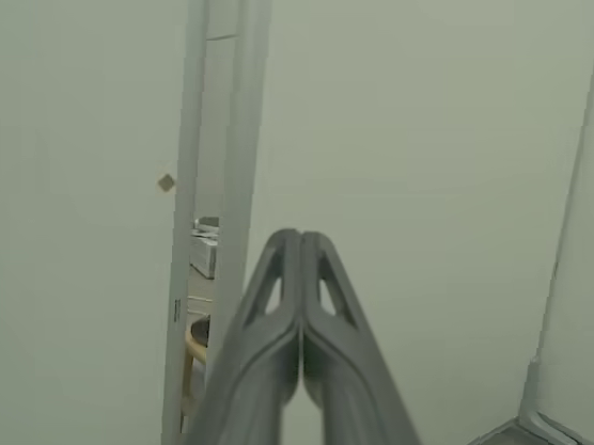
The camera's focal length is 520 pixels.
far object the spot at 394,291 vs the spot at 481,407:
The spot at 481,407.
sensor-to-spot at 511,281 distance:
1.02 m.
the spot at 584,302 range from camera:
1.07 m.
farther item, the spot at 411,197 vs the spot at 518,390:
The spot at 518,390.
the spot at 577,351 depth:
1.10 m.
the spot at 511,281 → the spot at 518,390 length:
0.30 m.
